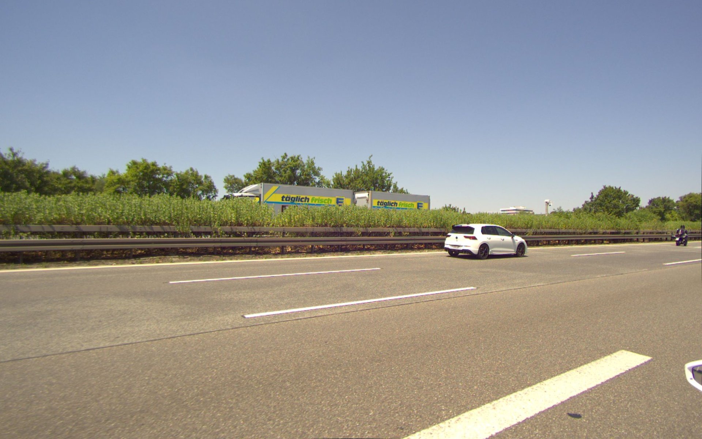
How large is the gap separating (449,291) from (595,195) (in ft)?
274

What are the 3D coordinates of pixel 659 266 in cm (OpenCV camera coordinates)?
(1095, 152, 1288)

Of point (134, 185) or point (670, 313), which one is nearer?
point (670, 313)

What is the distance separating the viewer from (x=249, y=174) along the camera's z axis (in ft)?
126

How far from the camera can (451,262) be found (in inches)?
499

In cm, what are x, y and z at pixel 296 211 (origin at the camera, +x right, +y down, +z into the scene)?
(-248, -45, 1550)

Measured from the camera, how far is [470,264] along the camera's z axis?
1217 centimetres

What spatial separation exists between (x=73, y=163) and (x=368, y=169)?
2865cm

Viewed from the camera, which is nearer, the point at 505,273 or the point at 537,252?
the point at 505,273

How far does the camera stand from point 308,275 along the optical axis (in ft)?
30.1

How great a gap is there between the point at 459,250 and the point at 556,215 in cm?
1757

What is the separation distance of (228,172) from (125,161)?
8718mm

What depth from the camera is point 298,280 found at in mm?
8562

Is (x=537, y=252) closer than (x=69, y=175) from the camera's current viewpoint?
Yes

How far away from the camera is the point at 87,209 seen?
11116mm

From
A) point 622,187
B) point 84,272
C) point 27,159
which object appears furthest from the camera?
point 622,187

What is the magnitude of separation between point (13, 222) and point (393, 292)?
10.9 metres

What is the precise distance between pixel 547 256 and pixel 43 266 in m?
17.6

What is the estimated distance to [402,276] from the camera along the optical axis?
9.26 m

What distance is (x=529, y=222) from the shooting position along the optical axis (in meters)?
24.4

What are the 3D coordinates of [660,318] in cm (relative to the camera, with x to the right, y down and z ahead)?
(495, 149, 581)

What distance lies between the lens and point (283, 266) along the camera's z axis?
10.9m

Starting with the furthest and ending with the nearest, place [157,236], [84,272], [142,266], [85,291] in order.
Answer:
[157,236] → [142,266] → [84,272] → [85,291]
